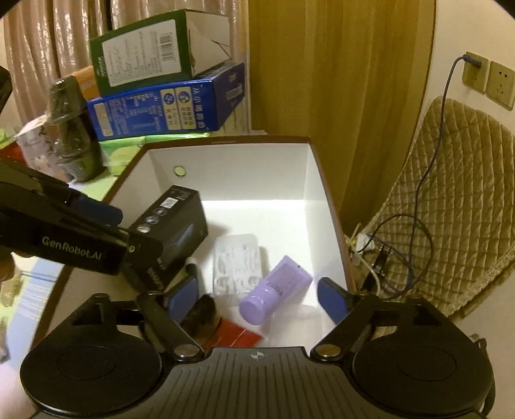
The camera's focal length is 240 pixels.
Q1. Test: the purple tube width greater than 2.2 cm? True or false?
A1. true

